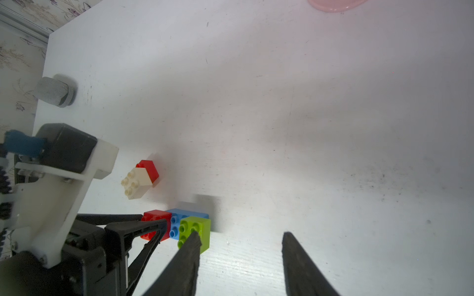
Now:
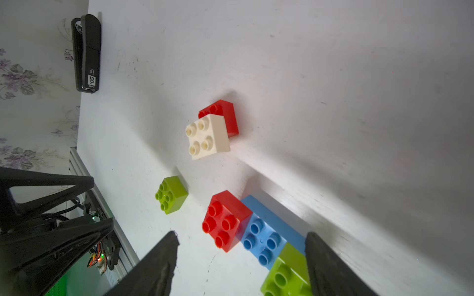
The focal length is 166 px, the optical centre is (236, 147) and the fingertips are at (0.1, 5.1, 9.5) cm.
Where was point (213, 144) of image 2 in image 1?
[136, 186]
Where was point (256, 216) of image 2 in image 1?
[174, 213]
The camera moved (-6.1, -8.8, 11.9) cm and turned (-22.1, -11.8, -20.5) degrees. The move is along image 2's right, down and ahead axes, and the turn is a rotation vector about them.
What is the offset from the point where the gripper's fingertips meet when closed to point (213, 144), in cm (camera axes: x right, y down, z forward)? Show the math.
Same point in image 1: (136, 186)
Lens distortion: small, but non-square pixels can throw off triangulation
Depth: about 13.6 cm
Right of the camera = (x - centre x) * depth / focal length = (213 - 236) * 13.6 / 166 = -1.9 cm
Down from the camera = (y - centre y) * depth / focal length = (144 - 147) * 13.6 / 166 = -0.2 cm
Offset = (right, down, depth) - fingertips = (-1.9, -0.2, 13.6) - (0.1, 5.1, 9.5) = (-2.0, -5.3, 4.1) cm
If I closed now, would that point be between the fingertips? no
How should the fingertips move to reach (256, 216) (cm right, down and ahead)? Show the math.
Same point in image 1: (174, 213)
Lens distortion: small
Corrected for the turn = (174, 213) rotated by (22.1, 11.8, 20.5) degrees = (206, 128)
Shift in y = 128 - 216 = -88 px
Pixels from centre = 128 - 147 = -19 px
Depth = (focal length * move down - pixels from centre * move ahead) / shift = (166 * (-8.8) - (-19) * 11.9) / (-88) = (-1460.8 - (-226.1)) / (-88) = -1234.7 / (-88) = 14.0 cm
Right of the camera: about 1.7 cm
Down from the camera: about 5.4 cm
Offset = (right, down, depth) - fingertips = (1.7, 5.4, 14.0) - (0.1, 5.1, 9.5) = (1.6, 0.3, 4.5) cm
If I closed now, would that point be between the fingertips? no
